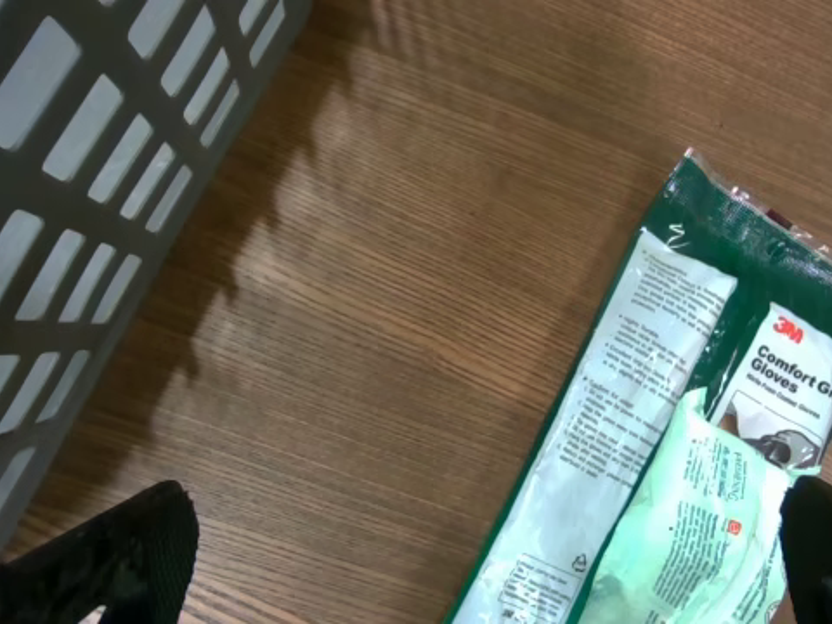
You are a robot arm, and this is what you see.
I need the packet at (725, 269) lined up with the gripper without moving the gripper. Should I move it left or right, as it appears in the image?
left
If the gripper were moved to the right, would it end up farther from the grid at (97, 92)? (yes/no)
yes
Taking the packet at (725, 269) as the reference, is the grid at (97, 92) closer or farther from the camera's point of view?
closer
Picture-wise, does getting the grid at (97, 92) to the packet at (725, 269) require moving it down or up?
down
